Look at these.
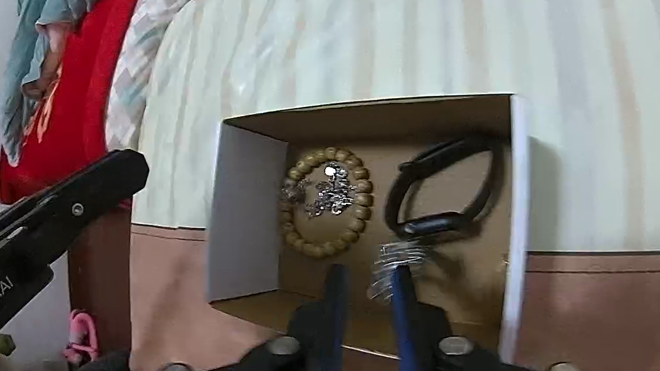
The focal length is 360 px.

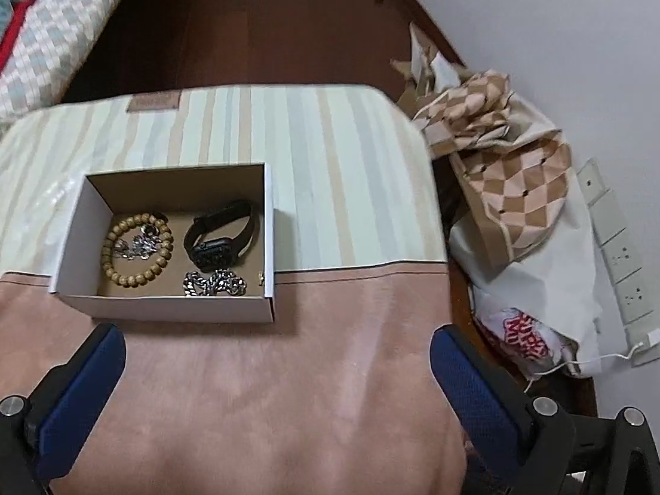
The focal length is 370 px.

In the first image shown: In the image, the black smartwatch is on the right.
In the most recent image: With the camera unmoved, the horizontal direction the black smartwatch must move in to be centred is right.
